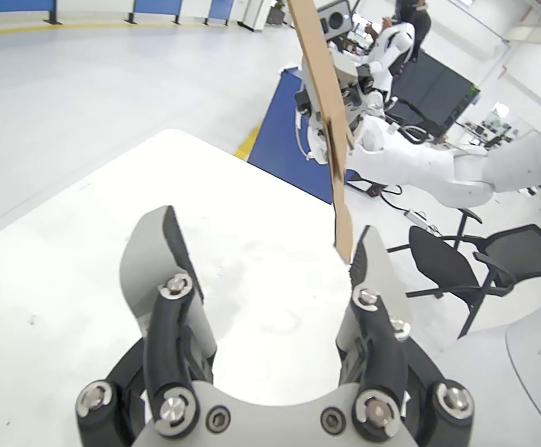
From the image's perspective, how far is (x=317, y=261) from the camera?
61.5cm

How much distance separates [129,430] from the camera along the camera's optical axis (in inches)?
2.64

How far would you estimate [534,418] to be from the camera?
10.84 inches

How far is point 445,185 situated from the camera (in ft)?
1.515

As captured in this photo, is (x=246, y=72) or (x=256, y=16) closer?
(x=246, y=72)

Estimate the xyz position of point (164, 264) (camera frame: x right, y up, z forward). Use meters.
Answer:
(-0.036, -0.014, 0.092)

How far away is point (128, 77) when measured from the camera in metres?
2.491

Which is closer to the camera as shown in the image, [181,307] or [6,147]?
[181,307]

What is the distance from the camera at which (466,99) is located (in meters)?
4.344

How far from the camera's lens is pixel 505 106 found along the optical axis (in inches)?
200.30

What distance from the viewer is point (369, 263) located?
0.100m

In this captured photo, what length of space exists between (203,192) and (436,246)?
4.854 ft

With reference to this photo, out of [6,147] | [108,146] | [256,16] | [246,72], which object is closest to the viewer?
[6,147]

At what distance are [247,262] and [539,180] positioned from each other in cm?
52.4

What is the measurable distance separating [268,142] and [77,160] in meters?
1.119

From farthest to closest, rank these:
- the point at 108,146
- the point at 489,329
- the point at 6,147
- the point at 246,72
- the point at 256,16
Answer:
1. the point at 256,16
2. the point at 246,72
3. the point at 108,146
4. the point at 6,147
5. the point at 489,329

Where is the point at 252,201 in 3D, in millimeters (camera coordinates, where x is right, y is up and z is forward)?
(-45, 56, 680)

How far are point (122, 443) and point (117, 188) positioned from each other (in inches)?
21.71

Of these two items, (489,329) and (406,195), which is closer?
(489,329)

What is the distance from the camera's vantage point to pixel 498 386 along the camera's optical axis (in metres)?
0.325

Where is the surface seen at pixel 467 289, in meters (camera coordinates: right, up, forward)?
(0.989, -0.328, 1.299)

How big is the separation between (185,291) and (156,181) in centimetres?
56.1

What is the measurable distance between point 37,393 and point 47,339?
0.062m
